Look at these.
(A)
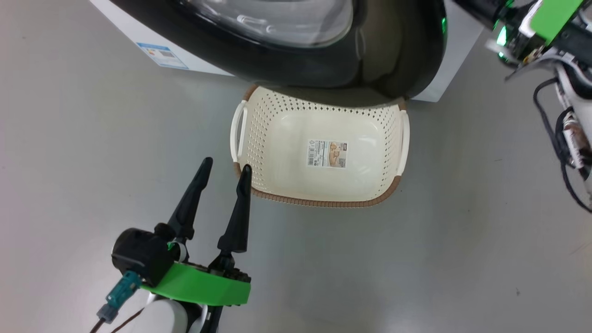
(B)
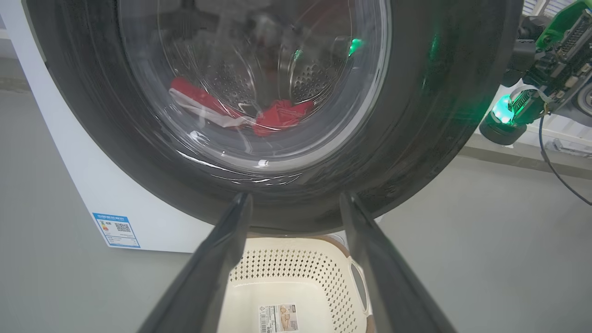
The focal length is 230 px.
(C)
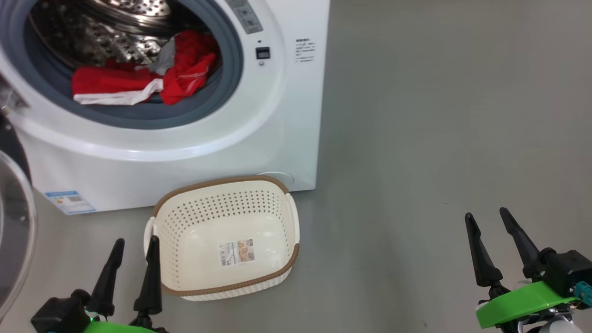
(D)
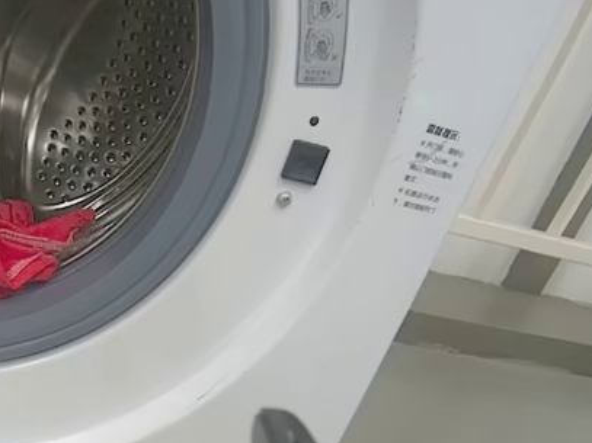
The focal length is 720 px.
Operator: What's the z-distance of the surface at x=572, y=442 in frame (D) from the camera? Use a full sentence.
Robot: In camera coordinates, the surface at x=572, y=442 in frame (D) has a depth of 1220 mm.
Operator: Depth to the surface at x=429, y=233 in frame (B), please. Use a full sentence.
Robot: The surface at x=429, y=233 in frame (B) sits 704 mm from the camera.
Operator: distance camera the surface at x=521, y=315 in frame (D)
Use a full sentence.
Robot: The surface at x=521, y=315 in frame (D) lies at roughly 1534 mm from the camera.
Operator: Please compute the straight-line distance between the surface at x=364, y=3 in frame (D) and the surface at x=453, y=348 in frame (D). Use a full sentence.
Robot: In the real scene, the surface at x=364, y=3 in frame (D) and the surface at x=453, y=348 in frame (D) are separated by 1133 mm, point to point.
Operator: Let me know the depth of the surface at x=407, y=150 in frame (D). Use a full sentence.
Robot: The range from the camera to the surface at x=407, y=150 in frame (D) is 398 mm.
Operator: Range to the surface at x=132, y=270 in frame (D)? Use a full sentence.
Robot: In camera coordinates, the surface at x=132, y=270 in frame (D) has a depth of 389 mm.
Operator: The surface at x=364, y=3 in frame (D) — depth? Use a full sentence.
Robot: The depth of the surface at x=364, y=3 in frame (D) is 376 mm.
